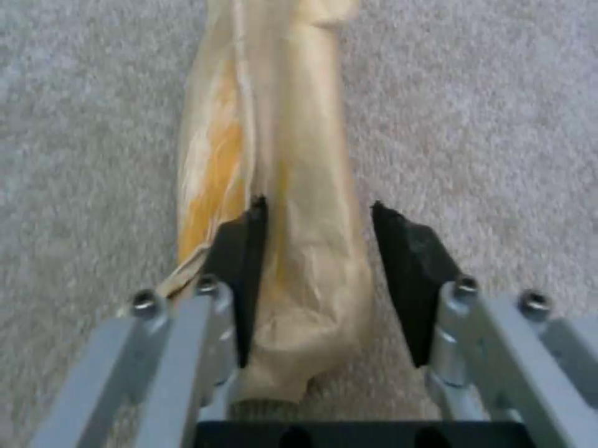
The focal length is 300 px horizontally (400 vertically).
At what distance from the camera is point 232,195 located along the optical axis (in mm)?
133

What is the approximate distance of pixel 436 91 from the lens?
0.189m

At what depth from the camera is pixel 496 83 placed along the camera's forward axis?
0.203 metres

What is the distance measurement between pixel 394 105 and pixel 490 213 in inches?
2.76

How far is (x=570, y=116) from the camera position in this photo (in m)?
0.207

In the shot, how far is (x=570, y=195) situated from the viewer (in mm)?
182

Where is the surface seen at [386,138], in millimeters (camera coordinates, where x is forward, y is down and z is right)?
(171, -37, 49)

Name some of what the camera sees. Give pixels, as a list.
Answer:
- wrapper (287, 143)

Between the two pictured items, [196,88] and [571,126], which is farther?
[571,126]

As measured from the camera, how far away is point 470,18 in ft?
0.731

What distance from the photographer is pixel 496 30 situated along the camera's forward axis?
0.737ft

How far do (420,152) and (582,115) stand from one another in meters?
0.137

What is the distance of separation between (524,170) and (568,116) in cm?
6.4

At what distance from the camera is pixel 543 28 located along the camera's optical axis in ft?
0.780

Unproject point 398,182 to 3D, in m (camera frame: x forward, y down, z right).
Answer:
(0.163, -0.017, 0.053)

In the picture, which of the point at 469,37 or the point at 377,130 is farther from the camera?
the point at 469,37

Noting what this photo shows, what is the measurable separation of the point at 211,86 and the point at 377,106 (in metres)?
0.094

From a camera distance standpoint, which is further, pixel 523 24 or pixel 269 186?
pixel 523 24
